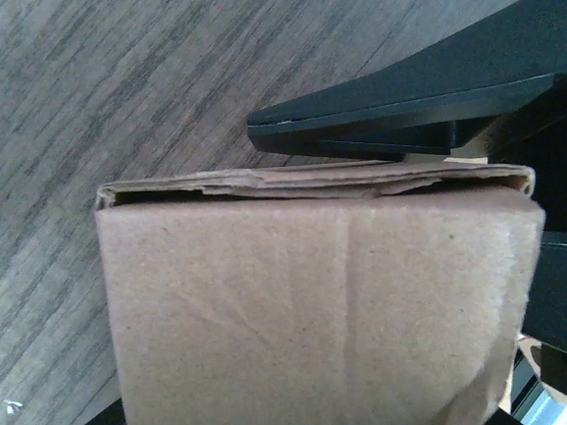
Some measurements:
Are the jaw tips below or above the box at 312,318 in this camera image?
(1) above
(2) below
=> 2
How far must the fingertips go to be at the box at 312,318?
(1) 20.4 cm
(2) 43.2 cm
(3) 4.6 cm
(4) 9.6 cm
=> 3
